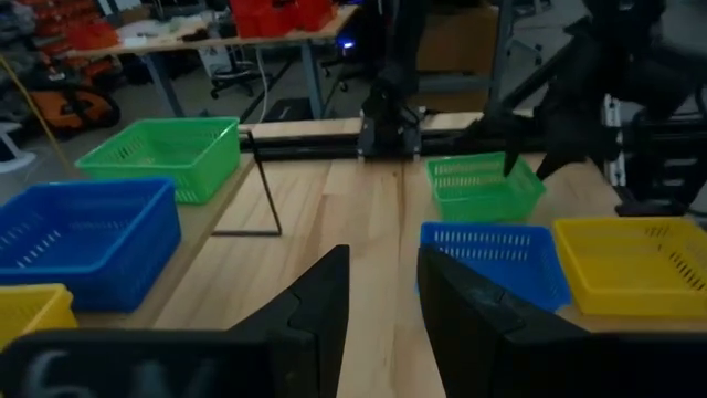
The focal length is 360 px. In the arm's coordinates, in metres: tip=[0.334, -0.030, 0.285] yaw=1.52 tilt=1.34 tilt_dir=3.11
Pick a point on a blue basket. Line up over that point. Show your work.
Blue basket: pixel (92, 232)
Going straight down, the gripper lands: below the picture
Gap right in the picture ≈ -0.286 m
Gap up in the picture ≈ 0.198 m
Picture right, in the arm's axes = (cos(yaw), sin(yaw)) = (cos(1.52), sin(1.52)) = (0.051, 0.999)
Picture up, in the arm's axes = (-sin(yaw), cos(yaw)) = (-0.999, 0.051)
Move = gap right × picture right + gap up × picture up = -0.286 × (0.051, 0.999) + 0.198 × (-0.999, 0.051) = (-0.212, -0.276) m
Target = tip + move = (0.334, -0.030) + (-0.212, -0.276) = (0.122, -0.306) m
Length of the move = √((-0.212)² + (-0.276)²) = 0.348 m
Lined up before moving (within 0.02 m)? 0.348 ≥ 0.02, so no
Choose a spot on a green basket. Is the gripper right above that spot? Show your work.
Green basket: pixel (185, 149)
Going straight down, the gripper lands: below the picture
Gap right in the picture ≈ -0.242 m
Gap up in the picture ≈ 0.339 m
Picture right, in the arm's axes = (cos(yaw), sin(yaw)) = (cos(1.52), sin(1.52)) = (0.051, 0.999)
Picture up, in the arm's axes = (-sin(yaw), cos(yaw)) = (-0.999, 0.051)
Move = gap right × picture right + gap up × picture up = -0.242 × (0.051, 0.999) + 0.339 × (-0.999, 0.051) = (-0.351, -0.224) m
Target = tip + move = (0.334, -0.030) + (-0.351, -0.224) = (-0.017, -0.254) m
Length of the move = √((-0.351)² + (-0.224)²) = 0.416 m
Lined up (within 0.02 m)? 0.416 ≥ 0.02, so no
